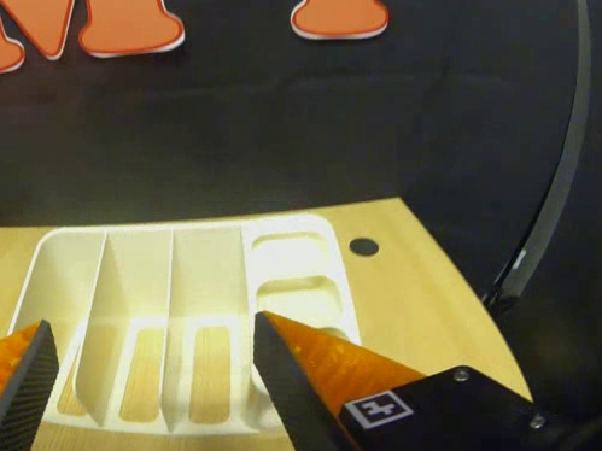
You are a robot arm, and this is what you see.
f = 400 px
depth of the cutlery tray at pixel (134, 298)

About 48.2 centimeters.

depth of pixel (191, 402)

About 40.4 centimeters.

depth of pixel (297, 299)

About 36.4 centimeters.

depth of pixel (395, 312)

About 53.8 centimeters.

